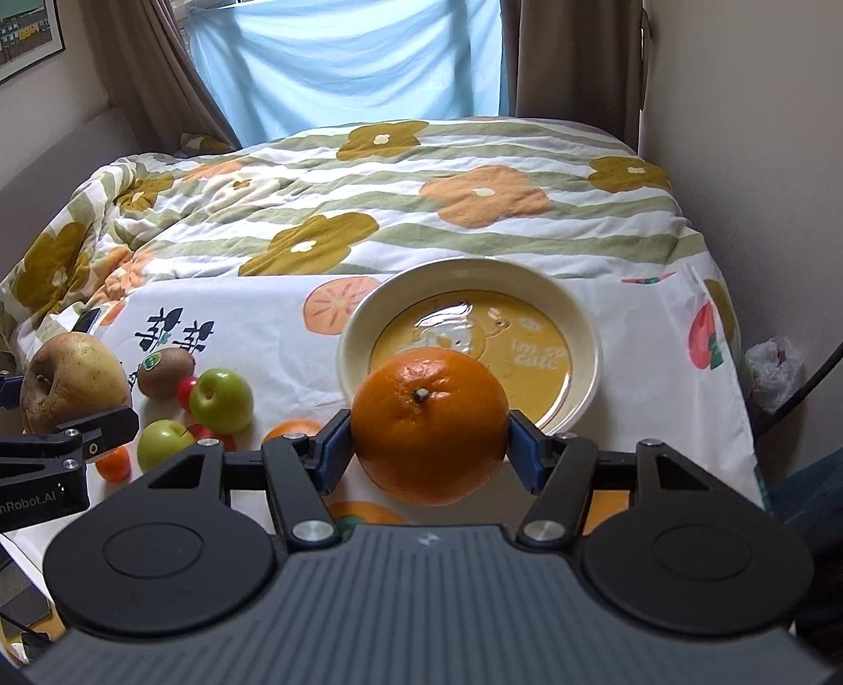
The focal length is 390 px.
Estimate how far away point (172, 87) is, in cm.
119.8
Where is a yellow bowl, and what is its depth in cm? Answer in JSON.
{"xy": [431, 279], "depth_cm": 35.4}
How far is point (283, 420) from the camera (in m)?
0.29
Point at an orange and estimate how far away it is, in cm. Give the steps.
Pixel: (431, 412)
Opposite edges: (351, 426), (508, 426)
Size in pixels = 508 − 351 = 157 px
Actual size ≈ 4.9 cm
Distance = focal length × actual size ÷ size in pixels = 390 × 4.9 ÷ 157 = 12.2 cm
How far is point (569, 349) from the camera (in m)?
0.30
